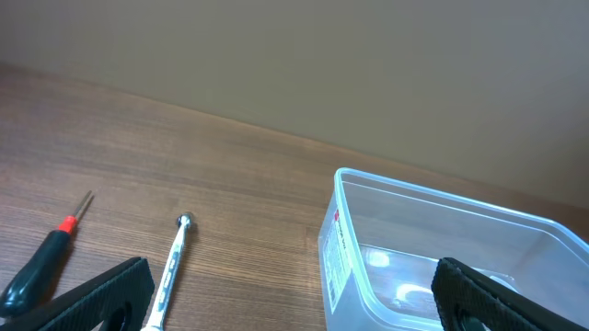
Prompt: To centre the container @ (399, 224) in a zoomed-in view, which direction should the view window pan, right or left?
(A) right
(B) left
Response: (A)

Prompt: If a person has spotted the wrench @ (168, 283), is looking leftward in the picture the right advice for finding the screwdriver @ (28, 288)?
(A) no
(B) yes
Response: (B)

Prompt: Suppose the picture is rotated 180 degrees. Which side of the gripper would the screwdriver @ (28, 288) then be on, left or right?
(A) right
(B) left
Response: (A)

